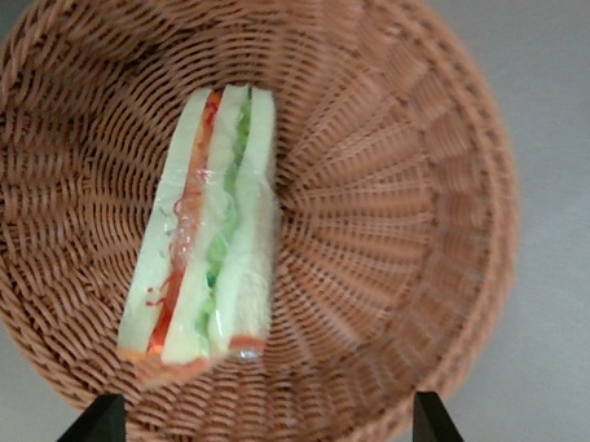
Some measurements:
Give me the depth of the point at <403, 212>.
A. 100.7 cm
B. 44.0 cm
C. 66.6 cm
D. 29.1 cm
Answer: D. 29.1 cm
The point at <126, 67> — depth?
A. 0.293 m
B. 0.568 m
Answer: A. 0.293 m
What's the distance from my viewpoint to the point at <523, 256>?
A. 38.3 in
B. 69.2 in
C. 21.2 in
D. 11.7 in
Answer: D. 11.7 in
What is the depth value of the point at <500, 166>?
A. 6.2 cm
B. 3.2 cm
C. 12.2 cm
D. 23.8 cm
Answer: D. 23.8 cm
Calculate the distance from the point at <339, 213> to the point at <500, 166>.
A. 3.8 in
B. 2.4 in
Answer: A. 3.8 in
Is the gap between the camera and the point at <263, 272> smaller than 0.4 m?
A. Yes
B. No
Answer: A. Yes
